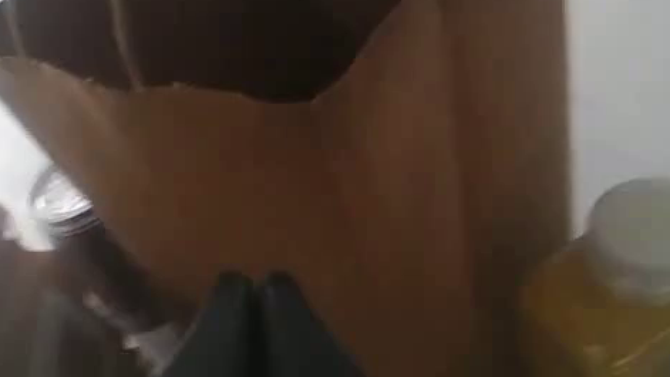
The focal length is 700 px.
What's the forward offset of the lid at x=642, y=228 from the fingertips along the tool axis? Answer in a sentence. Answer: Along where the gripper points, the separation between its tips and the lid at x=642, y=228 is 130 millimeters.
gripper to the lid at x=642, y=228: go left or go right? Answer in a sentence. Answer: Aligning the TCP with the lid at x=642, y=228 requires a shift to the right.
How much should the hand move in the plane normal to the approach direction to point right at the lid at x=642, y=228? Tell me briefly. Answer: It's 150 millimeters to the right and 49 millimeters down.
